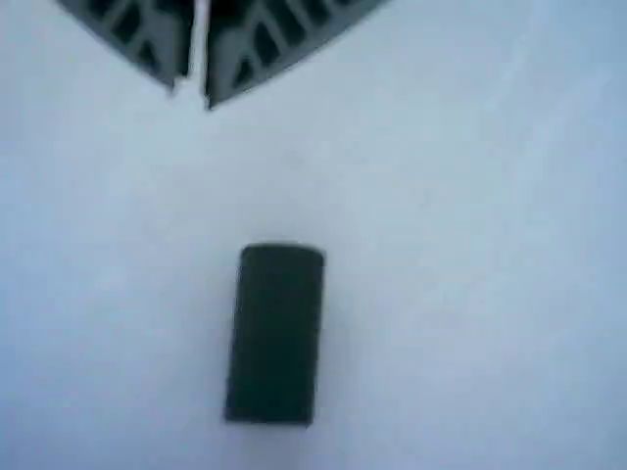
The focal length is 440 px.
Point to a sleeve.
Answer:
[273, 333]

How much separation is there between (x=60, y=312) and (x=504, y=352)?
0.247 metres

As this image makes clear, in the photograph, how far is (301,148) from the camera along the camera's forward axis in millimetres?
235

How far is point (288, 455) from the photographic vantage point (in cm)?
25.7

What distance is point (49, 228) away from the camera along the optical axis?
0.241 meters

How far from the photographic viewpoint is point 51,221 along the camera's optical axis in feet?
0.789

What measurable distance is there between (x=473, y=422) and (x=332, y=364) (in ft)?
0.288

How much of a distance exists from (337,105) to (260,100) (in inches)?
1.59

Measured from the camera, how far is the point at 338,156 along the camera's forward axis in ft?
0.773

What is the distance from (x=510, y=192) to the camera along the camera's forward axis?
237 mm

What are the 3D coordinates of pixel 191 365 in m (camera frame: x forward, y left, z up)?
(0.251, 0.065, -0.078)

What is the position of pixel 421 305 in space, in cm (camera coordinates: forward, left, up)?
(24.6, -6.3, -4.3)

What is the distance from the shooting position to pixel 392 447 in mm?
257

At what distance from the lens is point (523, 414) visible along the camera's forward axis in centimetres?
25.5

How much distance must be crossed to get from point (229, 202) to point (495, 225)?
14.3 centimetres
